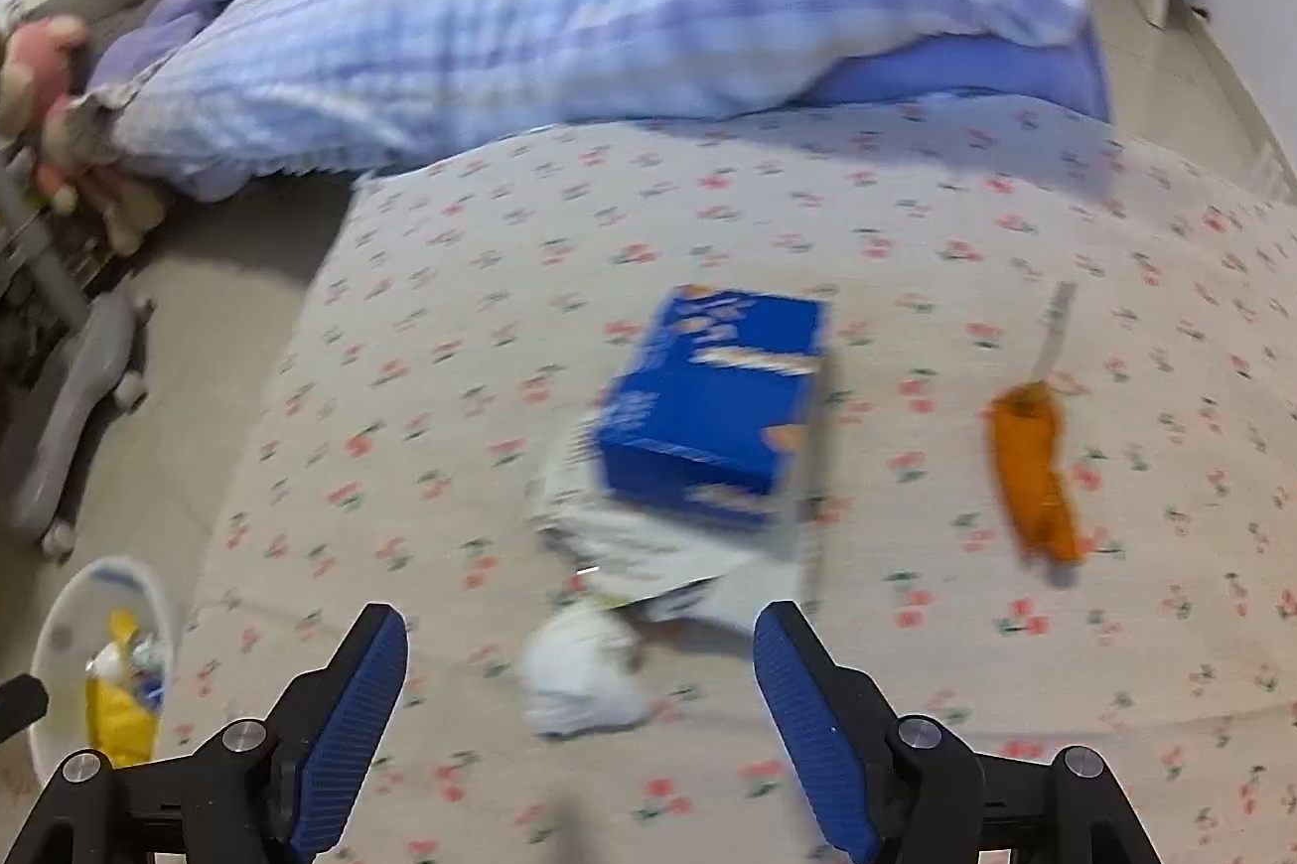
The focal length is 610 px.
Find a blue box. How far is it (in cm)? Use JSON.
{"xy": [702, 426], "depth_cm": 17.2}
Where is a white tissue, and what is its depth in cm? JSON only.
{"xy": [580, 686], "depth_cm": 17.2}
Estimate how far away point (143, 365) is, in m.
1.003
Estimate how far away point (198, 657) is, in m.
0.249
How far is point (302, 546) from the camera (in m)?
0.253
